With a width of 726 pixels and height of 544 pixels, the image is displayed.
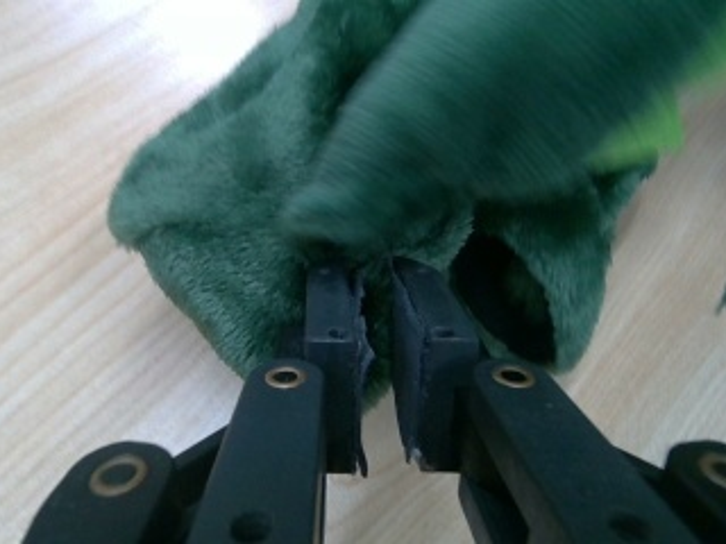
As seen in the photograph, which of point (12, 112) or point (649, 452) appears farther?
point (12, 112)

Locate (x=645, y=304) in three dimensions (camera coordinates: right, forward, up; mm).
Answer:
(92, 171, -11)

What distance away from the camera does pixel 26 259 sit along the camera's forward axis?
16.9cm

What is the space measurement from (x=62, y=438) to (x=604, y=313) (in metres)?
0.177

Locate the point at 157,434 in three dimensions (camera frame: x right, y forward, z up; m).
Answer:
(-0.063, 0.144, -0.049)

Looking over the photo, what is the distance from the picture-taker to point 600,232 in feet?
0.433

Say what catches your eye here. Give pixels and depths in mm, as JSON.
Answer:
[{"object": "cloth", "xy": [225, 216], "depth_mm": 99}]

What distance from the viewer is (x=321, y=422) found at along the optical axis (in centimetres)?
6.2

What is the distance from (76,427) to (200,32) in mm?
180

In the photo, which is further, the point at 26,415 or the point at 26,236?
the point at 26,236

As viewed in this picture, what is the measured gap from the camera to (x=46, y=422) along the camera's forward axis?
0.473ft

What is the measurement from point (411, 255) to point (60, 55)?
8.20 inches

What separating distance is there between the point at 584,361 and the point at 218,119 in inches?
5.14

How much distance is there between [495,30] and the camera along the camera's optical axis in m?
0.080

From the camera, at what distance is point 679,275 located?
17.6cm

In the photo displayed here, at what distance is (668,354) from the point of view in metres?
0.163

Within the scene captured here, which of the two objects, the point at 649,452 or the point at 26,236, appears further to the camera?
the point at 26,236

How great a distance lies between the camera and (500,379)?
0.071m
